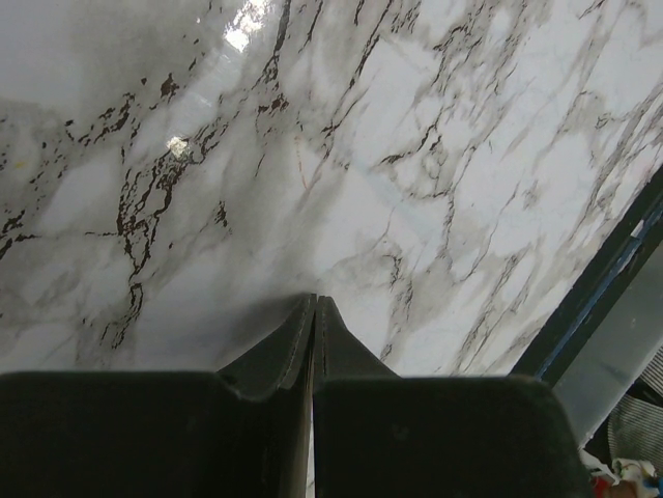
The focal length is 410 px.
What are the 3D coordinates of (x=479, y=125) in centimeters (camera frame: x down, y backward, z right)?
(-5.2, -16.3, 5.8)

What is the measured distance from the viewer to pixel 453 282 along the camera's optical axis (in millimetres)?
206

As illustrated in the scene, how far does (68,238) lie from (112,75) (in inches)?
1.53

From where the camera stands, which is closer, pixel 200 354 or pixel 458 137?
pixel 200 354

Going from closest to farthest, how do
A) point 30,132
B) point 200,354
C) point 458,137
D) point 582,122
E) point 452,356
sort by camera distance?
point 30,132
point 200,354
point 458,137
point 582,122
point 452,356

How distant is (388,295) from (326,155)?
0.252 feet

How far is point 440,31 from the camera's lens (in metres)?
0.13

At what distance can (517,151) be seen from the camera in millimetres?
187

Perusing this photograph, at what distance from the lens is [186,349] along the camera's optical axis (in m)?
0.13

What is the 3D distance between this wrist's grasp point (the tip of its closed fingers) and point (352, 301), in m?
0.02

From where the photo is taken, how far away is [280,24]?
101mm

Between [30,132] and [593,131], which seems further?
[593,131]

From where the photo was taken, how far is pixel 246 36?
9.8cm

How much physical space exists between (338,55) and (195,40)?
0.04 metres

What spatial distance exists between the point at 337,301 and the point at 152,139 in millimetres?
91

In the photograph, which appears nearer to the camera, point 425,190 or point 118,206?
point 118,206

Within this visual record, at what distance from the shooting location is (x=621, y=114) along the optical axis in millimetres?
230

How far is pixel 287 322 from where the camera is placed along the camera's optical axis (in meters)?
0.11

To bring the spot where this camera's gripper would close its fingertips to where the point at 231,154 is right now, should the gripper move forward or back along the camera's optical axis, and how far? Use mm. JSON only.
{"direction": "back", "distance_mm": 40}

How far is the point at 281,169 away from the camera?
120mm

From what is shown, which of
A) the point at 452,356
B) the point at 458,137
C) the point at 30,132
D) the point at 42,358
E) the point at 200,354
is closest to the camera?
the point at 30,132

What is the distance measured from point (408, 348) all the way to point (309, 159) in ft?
0.41

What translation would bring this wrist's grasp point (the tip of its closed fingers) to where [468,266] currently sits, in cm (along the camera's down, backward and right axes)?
(-1.2, -5.9, 7.5)

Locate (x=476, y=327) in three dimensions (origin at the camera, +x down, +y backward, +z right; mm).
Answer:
(44, -246, 86)

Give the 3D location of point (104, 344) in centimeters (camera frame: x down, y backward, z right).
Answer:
(2.6, -11.3, -6.5)

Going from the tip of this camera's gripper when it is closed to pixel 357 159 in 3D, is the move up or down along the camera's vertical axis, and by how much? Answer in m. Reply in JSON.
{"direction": "up", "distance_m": 0.050}

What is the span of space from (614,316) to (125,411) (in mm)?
508
